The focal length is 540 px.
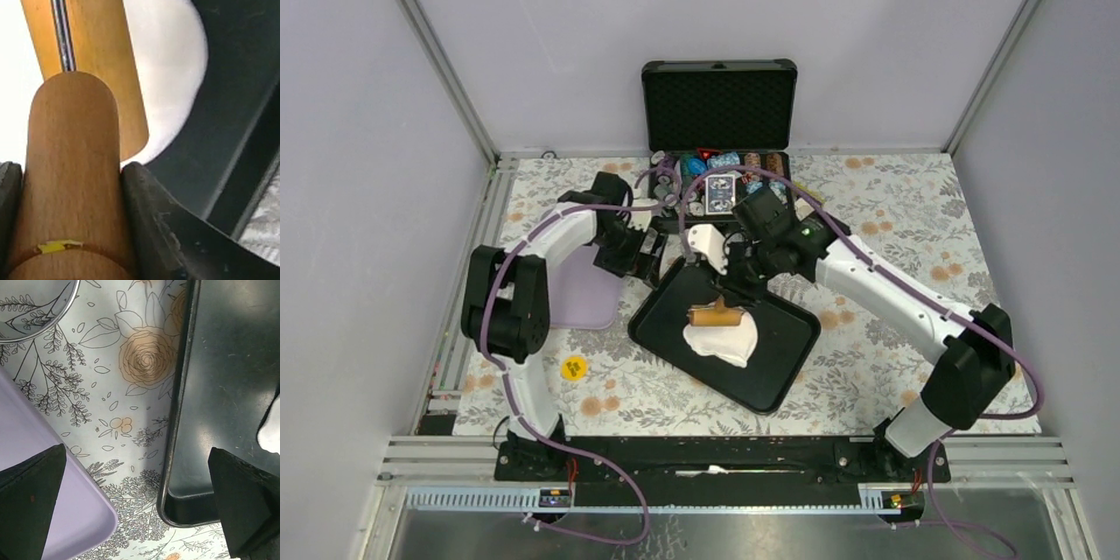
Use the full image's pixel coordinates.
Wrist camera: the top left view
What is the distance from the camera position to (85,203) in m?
0.116

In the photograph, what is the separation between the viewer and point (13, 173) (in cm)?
12.8

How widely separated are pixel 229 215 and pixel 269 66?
9.1 cm

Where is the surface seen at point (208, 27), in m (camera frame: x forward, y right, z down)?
(0.315, 0.038, -0.065)

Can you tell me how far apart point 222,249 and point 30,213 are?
0.045 meters

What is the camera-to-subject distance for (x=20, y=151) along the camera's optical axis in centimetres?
31.1

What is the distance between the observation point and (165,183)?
336 millimetres

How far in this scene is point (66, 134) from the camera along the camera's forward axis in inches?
5.18

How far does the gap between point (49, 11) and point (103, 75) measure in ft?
0.106

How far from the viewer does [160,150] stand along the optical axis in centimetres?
31.9

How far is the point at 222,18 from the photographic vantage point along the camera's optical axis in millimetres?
314

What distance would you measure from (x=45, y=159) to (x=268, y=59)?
22.7 cm

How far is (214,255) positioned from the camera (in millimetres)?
85

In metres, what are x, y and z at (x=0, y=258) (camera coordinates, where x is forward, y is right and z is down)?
(0.101, -0.027, 0.022)
